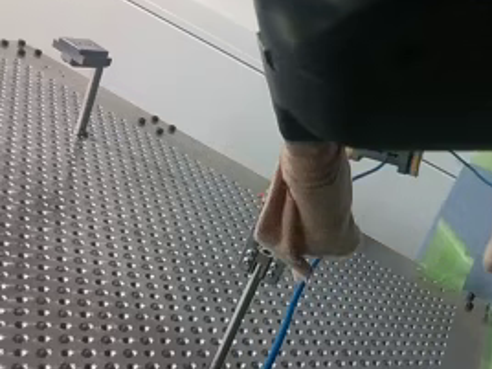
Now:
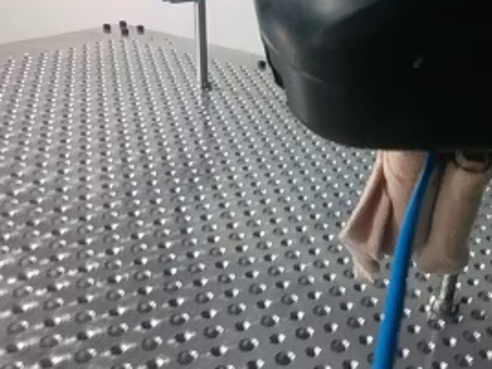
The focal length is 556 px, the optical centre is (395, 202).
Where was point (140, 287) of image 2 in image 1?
out of view
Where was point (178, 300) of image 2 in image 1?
[1, 336]
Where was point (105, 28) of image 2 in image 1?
[3, 44]
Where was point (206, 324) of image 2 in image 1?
[17, 360]
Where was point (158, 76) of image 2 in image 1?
[41, 112]
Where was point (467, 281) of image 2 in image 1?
[236, 363]
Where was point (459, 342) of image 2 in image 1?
out of view
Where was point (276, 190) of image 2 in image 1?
[111, 253]
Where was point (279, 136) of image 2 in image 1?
[132, 201]
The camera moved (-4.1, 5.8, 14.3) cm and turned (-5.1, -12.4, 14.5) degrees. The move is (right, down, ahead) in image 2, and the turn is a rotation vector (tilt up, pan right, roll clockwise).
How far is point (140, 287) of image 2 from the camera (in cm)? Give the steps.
Match in image 1: out of view, so can't triangulate
Estimated depth ≈ 30.2 cm
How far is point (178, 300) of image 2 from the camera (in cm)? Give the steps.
Match in image 1: (1, 336)
Lens distortion: small
Corrected for the turn = (1, 336) rotated by (5.1, 12.4, -14.5) degrees = (198, 341)
Shift in y = 341 - 300 = 41 px
Pixels from centre = 341 - 202 = 139 px
Depth = (focal length * move down - pixels from centre * move ahead) / shift = (556 * 5.8 - 139 * 14.3) / 41 = (3224.8 - 1987.7) / 41 = 1237.1 / 41 = 30.2 cm
